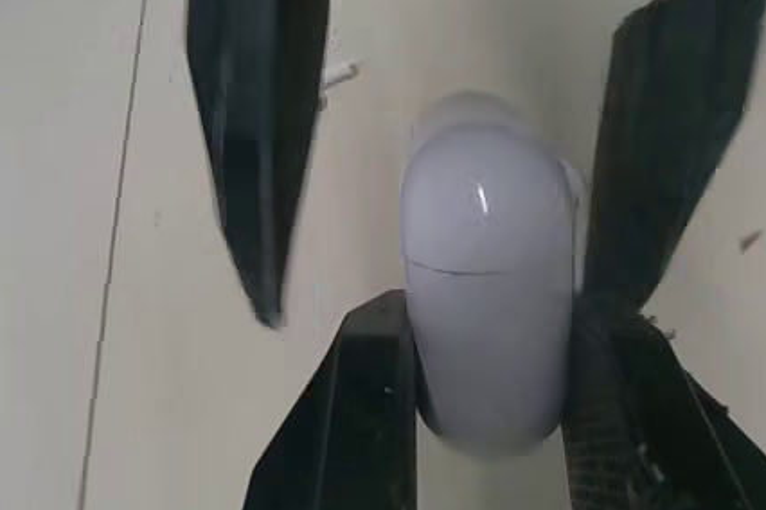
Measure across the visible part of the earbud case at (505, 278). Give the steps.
True size ~ 1.9 cm
Edge pixels: (406, 268), (574, 285)
Apparent size = sqrt((574 - 406)**2 + (285 - 268)**2) = 169 px
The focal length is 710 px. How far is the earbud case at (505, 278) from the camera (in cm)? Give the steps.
Depth = focal length * true size / apparent size = 710 * 1.9 / 169 = 8.0 cm
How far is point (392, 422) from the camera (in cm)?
6.7
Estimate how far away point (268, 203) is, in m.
0.089
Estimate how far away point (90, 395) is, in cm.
25.5
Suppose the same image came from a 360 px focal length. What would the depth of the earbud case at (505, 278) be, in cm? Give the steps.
Depth = focal length * true size / apparent size = 360 * 1.9 / 169 = 4.0 cm
